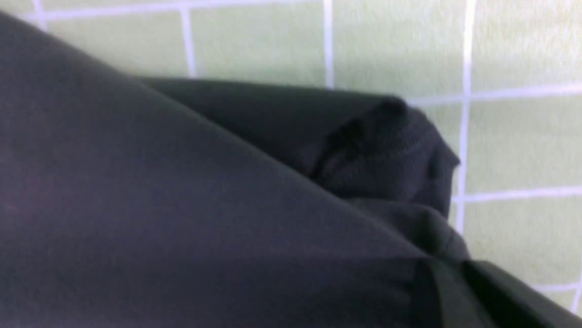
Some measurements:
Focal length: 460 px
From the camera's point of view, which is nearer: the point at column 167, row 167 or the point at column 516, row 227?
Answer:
The point at column 167, row 167
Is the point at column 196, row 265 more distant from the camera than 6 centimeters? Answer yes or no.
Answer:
Yes
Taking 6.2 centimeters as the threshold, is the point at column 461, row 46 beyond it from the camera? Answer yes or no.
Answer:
Yes
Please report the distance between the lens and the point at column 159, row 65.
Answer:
14.9 centimeters
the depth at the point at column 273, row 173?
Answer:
14.1 centimeters
